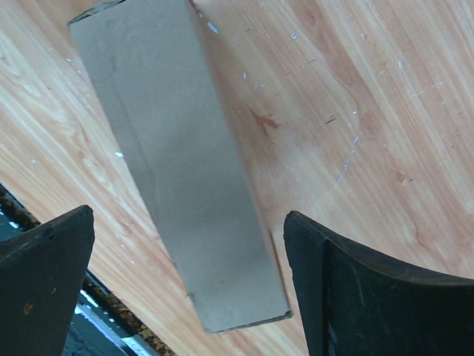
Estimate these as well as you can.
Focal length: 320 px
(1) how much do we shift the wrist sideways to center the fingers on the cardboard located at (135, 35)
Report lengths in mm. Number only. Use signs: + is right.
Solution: -21
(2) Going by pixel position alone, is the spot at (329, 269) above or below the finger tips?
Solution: below
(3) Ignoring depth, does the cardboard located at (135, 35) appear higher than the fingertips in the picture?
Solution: yes
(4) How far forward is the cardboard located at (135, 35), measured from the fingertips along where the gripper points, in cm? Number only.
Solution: 4.7
